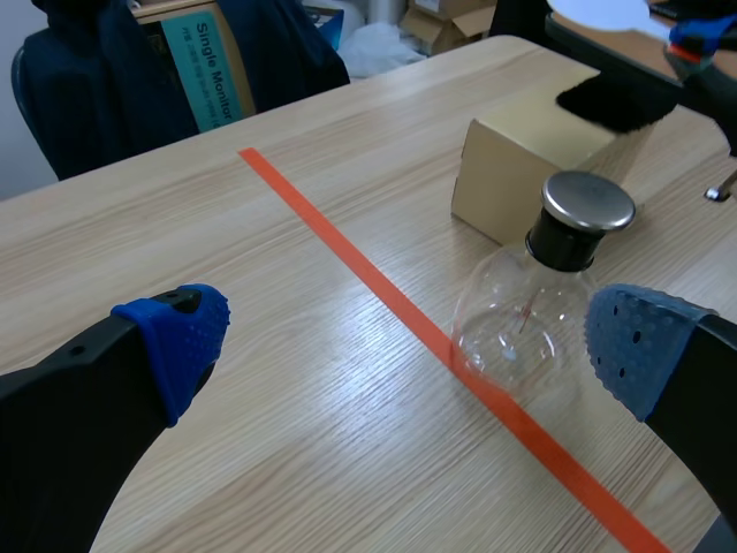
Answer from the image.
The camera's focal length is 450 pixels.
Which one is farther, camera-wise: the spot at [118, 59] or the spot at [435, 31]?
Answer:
The spot at [435, 31] is deeper.
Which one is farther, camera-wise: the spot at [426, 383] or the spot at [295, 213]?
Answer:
The spot at [295, 213] is deeper.
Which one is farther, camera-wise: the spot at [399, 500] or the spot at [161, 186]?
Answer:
The spot at [161, 186] is deeper.
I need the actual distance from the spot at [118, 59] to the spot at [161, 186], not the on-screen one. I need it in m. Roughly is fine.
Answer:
It's about 0.19 m.
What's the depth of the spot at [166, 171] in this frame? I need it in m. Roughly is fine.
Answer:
Close to 0.49 m.
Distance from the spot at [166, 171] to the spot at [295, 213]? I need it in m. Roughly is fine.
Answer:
approx 0.16 m
